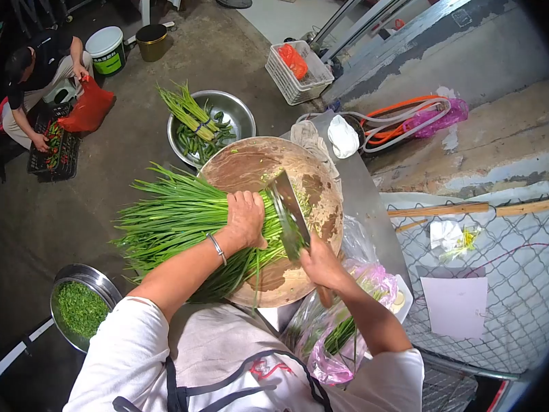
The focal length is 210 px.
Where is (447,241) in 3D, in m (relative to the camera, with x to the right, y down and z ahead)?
(0.788, 0.164, 0.714)

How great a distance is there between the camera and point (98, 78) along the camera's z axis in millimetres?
879

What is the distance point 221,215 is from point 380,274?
50.6cm

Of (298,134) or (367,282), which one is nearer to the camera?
(367,282)

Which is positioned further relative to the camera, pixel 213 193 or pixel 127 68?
pixel 127 68

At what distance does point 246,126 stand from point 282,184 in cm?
106.7

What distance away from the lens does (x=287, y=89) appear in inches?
59.02

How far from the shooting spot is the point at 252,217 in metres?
0.43

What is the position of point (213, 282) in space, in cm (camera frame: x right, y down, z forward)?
(-14.1, 18.0, 46.1)

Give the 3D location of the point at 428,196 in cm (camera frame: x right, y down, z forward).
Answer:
(69.0, -3.7, 76.1)

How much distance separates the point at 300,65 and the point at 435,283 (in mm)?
1670

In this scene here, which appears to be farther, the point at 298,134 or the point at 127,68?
the point at 127,68

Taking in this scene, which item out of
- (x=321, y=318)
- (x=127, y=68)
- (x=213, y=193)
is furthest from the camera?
(x=127, y=68)

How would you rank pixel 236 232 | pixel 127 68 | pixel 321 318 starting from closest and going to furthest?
pixel 236 232, pixel 321 318, pixel 127 68

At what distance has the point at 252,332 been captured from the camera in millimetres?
263

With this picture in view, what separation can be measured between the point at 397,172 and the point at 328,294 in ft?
2.93

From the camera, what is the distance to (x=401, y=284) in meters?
0.75

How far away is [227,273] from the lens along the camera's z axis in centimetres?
47.2

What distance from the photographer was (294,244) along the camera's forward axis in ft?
1.55

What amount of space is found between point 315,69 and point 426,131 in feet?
3.49

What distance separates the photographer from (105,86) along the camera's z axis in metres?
1.00

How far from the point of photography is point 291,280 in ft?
1.89

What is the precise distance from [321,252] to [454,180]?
704 millimetres
